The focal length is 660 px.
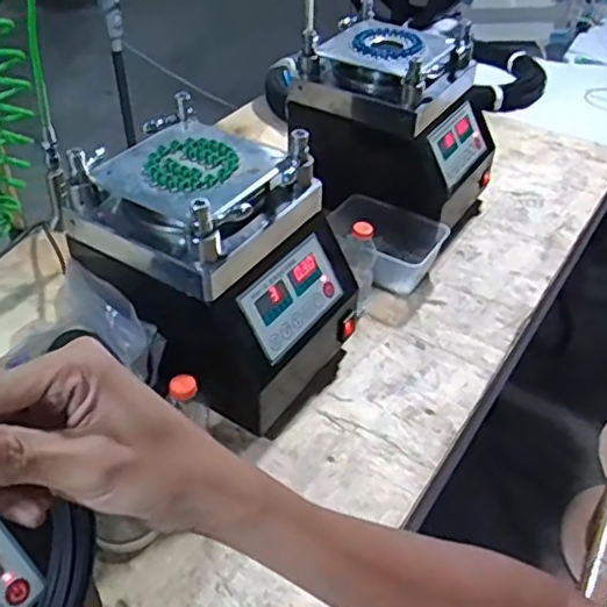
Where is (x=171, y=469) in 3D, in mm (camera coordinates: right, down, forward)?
(-58, 73, 293)

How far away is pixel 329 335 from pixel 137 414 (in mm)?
569

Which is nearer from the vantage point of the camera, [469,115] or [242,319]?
[242,319]

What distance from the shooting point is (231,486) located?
0.309 meters

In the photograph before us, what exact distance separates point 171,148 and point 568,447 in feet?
4.432

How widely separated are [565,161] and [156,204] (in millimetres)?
870

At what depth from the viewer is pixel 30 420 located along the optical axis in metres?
0.283

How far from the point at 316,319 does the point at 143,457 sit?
0.517 m

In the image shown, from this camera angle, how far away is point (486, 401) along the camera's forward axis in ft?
2.946

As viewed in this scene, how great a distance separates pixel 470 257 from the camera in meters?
1.069

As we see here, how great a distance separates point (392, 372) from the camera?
882 millimetres

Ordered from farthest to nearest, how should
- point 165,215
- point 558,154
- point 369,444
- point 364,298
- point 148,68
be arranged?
point 148,68, point 558,154, point 364,298, point 369,444, point 165,215

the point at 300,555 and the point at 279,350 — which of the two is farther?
the point at 279,350

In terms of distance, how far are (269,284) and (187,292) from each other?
98 mm

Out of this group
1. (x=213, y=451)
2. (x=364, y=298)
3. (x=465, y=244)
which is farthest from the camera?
(x=465, y=244)

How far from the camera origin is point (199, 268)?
26.10 inches

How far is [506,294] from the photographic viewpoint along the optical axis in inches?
39.16

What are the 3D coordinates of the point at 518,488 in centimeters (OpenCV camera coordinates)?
(49.5, 42.8, 156.6)

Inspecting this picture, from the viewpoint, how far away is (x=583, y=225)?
1.119m

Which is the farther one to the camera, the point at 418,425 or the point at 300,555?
the point at 418,425

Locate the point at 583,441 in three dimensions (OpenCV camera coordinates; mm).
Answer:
(707, 348, 1716)

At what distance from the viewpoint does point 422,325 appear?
94.6cm

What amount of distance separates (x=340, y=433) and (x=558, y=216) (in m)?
0.602
